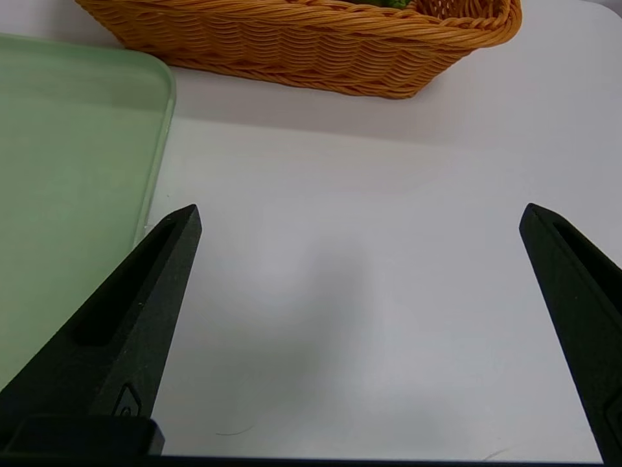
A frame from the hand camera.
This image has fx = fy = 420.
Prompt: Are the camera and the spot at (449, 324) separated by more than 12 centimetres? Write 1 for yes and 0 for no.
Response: 1

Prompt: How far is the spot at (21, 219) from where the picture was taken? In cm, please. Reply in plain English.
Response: Estimated at 24.8 centimetres.

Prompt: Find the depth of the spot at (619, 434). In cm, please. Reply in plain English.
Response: 7.8 centimetres or so.

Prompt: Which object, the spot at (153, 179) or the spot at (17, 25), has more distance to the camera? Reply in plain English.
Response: The spot at (17, 25), it's more distant.

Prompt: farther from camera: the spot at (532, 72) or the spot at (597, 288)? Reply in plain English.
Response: The spot at (532, 72).

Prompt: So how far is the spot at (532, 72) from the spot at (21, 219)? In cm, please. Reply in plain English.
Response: I'd say 40.6 centimetres.

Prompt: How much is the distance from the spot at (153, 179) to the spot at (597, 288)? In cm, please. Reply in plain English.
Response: It comes to 24.5 centimetres.

